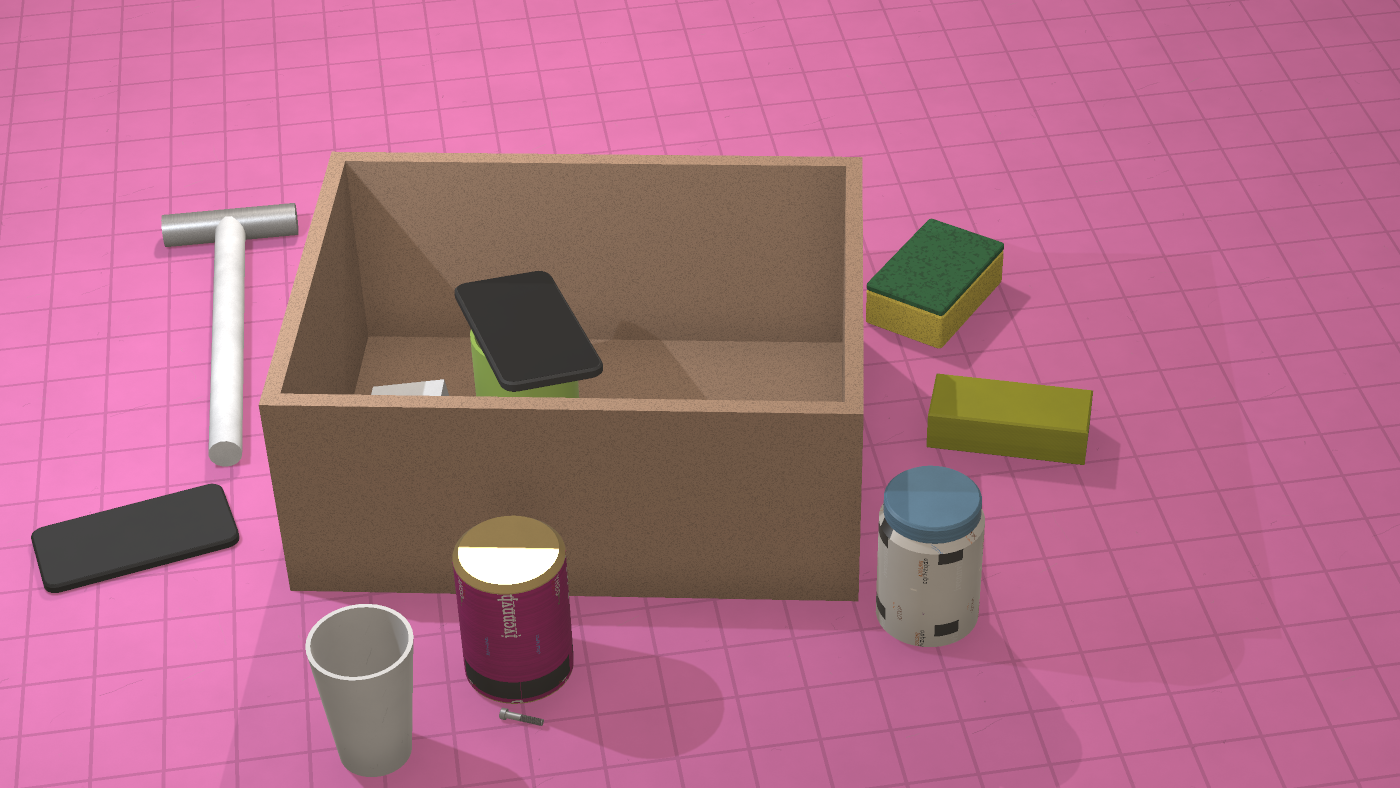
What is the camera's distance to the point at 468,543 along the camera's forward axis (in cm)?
163.7

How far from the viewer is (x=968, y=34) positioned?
7.625ft

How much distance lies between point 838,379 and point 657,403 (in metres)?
0.312

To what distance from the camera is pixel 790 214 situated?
1890 millimetres

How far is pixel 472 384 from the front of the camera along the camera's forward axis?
1.935 m

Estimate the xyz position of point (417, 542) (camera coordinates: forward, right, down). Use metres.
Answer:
(1.729, -0.195, 0.103)

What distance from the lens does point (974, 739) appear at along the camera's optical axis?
1643 mm

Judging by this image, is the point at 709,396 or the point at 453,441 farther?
the point at 709,396

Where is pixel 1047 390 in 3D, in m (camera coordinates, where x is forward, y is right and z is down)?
(1.867, 0.259, -0.003)

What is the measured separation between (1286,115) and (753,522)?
77.3cm

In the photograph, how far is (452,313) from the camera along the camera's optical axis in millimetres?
1966

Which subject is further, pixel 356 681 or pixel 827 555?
pixel 827 555

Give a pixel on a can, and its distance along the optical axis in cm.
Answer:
(514, 609), 161.5 cm

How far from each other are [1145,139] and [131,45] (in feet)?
3.081

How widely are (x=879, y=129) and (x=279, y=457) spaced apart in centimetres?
73.5

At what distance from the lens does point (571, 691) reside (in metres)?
1.683

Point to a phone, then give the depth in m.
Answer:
(527, 331), 1.815 m

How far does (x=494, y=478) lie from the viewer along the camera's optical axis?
168.8 cm

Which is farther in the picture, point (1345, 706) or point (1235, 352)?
point (1235, 352)
